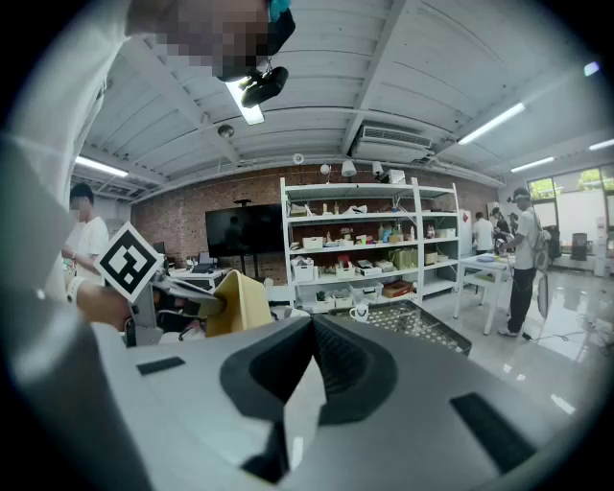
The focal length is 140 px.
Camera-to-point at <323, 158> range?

Looks like 2.29 meters.

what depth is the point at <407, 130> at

Roughly 1.83 meters from the viewpoint.

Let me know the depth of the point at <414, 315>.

0.74 meters or so.

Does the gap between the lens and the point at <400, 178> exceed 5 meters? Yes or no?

no

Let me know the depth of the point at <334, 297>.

1.91 meters or so.

